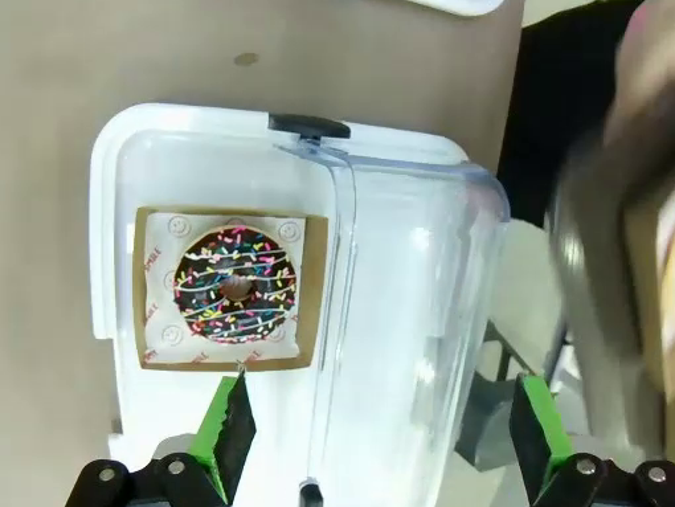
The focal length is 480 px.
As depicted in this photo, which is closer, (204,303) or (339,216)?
(204,303)

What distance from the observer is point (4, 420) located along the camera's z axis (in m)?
0.363

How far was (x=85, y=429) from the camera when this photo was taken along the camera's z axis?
0.388 m

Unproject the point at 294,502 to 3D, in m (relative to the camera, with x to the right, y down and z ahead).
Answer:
(-0.049, 0.265, 0.464)

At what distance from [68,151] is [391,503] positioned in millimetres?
492

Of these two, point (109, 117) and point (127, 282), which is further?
point (127, 282)

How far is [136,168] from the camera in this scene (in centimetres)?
32.6

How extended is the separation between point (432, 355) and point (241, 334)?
7.63 inches

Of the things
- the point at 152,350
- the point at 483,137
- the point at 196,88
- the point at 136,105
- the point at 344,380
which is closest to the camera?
the point at 136,105

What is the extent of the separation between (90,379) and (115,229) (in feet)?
0.481

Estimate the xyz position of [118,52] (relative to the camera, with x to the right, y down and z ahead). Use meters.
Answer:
(-0.166, -0.149, 0.311)

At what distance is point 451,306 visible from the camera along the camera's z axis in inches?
16.70

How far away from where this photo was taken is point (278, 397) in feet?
1.392

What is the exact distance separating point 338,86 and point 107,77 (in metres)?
0.180

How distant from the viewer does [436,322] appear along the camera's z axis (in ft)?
1.458

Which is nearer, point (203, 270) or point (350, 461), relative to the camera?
point (203, 270)

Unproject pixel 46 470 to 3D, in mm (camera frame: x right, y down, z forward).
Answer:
(-299, 217, 388)

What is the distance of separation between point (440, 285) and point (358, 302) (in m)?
0.080

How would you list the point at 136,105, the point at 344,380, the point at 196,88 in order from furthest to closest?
the point at 344,380
the point at 196,88
the point at 136,105

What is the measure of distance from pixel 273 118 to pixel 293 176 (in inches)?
2.21

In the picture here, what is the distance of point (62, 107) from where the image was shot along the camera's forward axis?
31.0 cm

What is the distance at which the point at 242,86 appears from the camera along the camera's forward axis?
0.345 m

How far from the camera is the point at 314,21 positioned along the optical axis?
344mm
